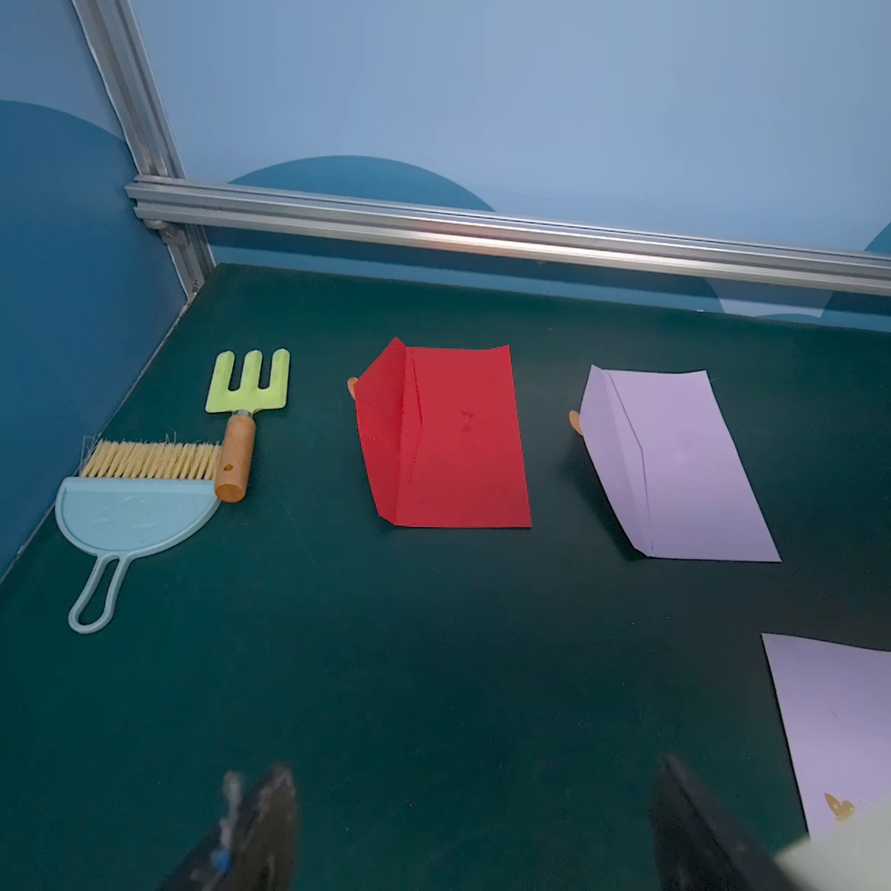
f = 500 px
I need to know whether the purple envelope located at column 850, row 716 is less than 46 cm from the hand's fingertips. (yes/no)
Yes.
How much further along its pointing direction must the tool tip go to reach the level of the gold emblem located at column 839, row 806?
12.1 cm.
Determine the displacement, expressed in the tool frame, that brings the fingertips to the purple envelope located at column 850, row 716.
24.7 cm to the right, 18.5 cm down and 16.5 cm forward.
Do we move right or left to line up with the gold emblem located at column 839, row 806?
Right.
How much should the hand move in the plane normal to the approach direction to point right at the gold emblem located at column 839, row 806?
21.7 cm to the right and 20.4 cm down.
